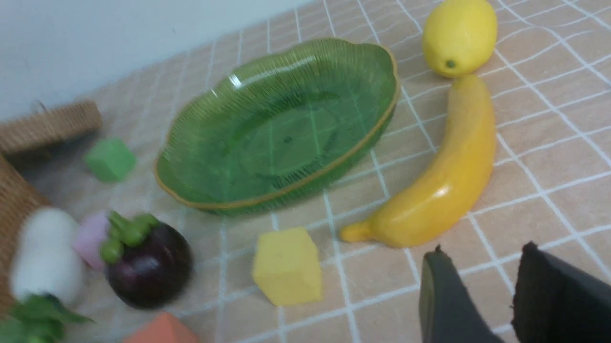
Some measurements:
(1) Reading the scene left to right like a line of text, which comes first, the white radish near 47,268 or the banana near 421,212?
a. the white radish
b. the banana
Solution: a. the white radish
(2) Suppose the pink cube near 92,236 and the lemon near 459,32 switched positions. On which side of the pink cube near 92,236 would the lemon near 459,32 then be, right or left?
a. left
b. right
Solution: a. left
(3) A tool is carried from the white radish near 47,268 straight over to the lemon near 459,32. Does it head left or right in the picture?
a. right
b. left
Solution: a. right
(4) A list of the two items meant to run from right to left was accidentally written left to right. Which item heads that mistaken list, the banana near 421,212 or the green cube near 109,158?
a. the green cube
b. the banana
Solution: a. the green cube
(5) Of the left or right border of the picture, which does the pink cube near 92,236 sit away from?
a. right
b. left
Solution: a. right
